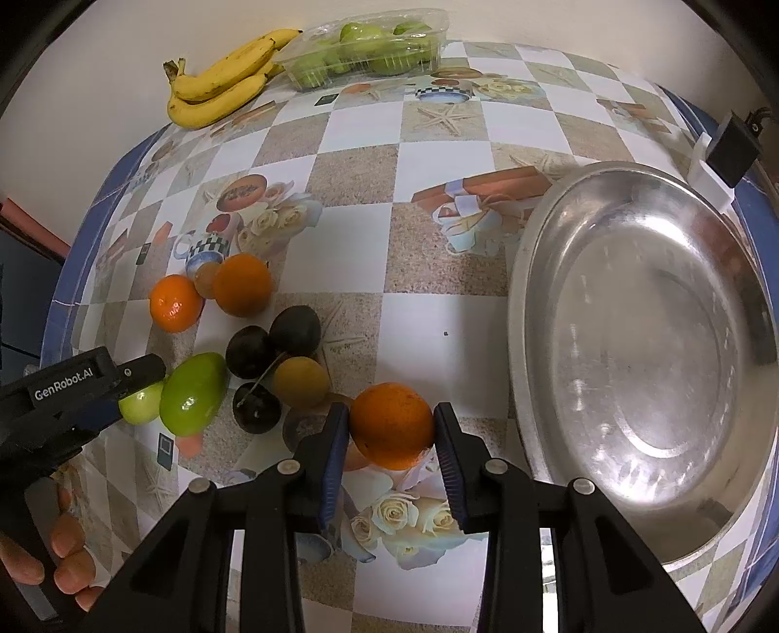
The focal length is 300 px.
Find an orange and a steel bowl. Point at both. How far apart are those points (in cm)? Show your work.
Orange: pixel (390, 422), depth: about 10.5 cm
Steel bowl: pixel (642, 339), depth: about 12.1 cm
Gap across the image: about 14.3 cm
Depth gap = 12.1 - 10.5 = 1.6 cm
Distance = sqrt(gap across the image^2 + depth gap^2) = sqrt(14.3^2 + 1.6^2) = 14.4 cm
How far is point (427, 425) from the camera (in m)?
0.109
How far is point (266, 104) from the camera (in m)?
0.253
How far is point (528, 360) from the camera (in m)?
0.108
